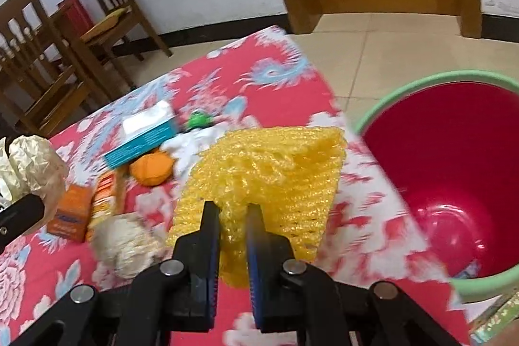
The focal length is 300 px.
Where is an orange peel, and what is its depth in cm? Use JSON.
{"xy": [151, 170], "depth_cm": 29.4}
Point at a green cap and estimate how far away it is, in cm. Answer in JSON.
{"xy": [200, 120], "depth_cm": 32.6}
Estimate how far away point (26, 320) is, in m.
0.232
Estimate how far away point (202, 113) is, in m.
0.334
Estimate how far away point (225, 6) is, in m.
1.611
